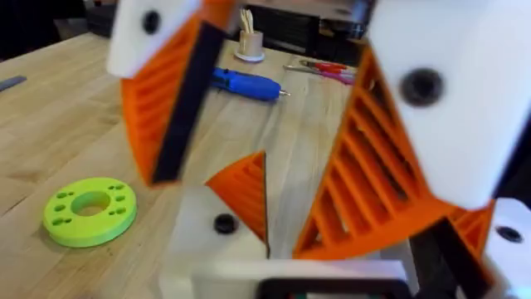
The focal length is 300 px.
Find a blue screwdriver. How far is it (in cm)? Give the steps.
Position in the image: (253, 86)
Opposite edges: (247, 96), (254, 75)
Apparent size = sqrt((254 - 247)^2 + (96 - 75)^2) = 22 px
True size ≈ 4.5 cm
Depth = focal length * true size / apparent size = 300 * 4.5 / 22 = 61.4 cm
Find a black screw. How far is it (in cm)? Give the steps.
Position in the image: (226, 223)
Opposite edges: (214, 223), (236, 223)
Apparent size = 236 - 214 = 22 px
True size ≈ 1.1 cm
Depth = focal length * true size / apparent size = 300 * 1.1 / 22 = 15.0 cm
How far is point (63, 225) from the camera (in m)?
0.299
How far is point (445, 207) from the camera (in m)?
0.093
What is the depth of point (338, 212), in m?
0.118
